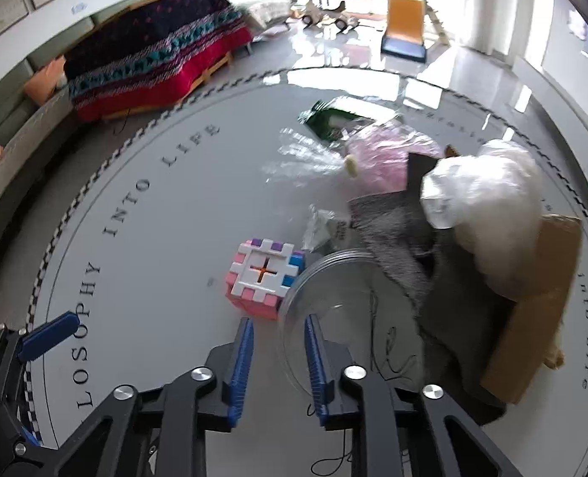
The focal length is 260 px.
In this photo, of pixel [341, 279] and pixel [416, 90], the more distant one is pixel [416, 90].
The distance between the lens and pixel [186, 96] is 1091 mm.
The z-distance from the camera to pixel [249, 94] is 332 mm.
Of the pair pixel [80, 265] and pixel [160, 411], the one farther out is pixel [80, 265].
Pixel [311, 403] sits 135 mm from the camera.
The segment joining pixel [80, 265] and pixel [341, 279] has a length of 257 mm.
